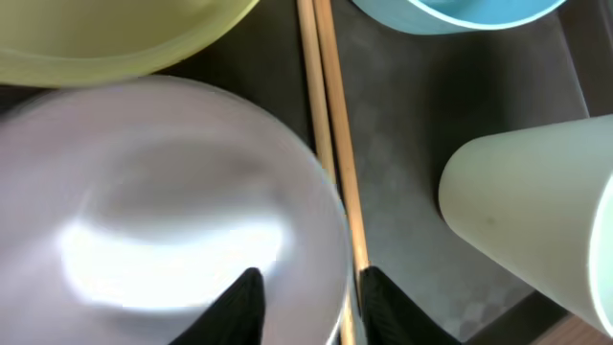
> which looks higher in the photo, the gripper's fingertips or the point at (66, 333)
the gripper's fingertips
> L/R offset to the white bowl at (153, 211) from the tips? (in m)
0.059 meters left
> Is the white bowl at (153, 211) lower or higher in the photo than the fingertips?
higher
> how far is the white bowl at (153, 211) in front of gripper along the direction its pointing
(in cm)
about 3.1 centimeters
